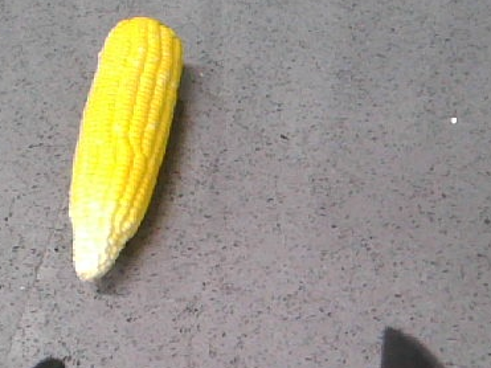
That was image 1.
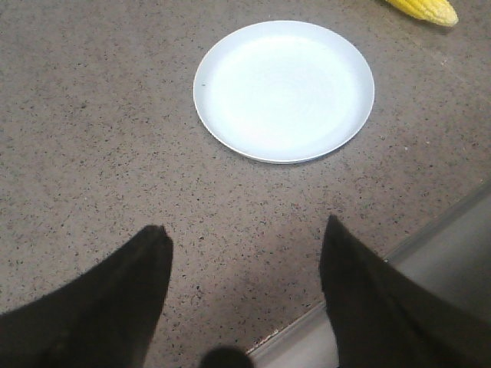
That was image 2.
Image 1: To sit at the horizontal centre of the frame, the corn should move right.
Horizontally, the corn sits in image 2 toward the right.
